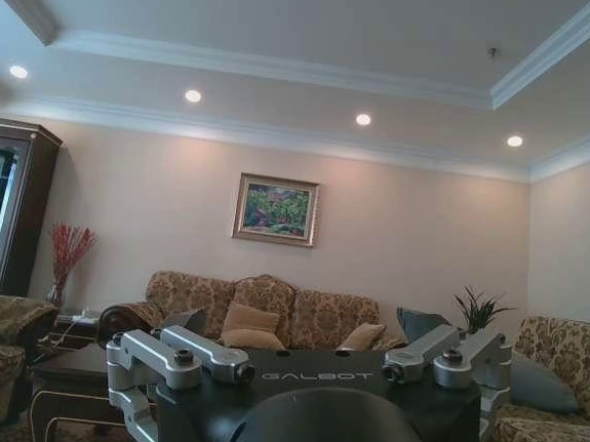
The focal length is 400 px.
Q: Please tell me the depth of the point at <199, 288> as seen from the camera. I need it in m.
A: 3.48
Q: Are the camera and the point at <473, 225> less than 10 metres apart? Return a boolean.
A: true
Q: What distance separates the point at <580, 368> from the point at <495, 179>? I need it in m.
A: 2.41
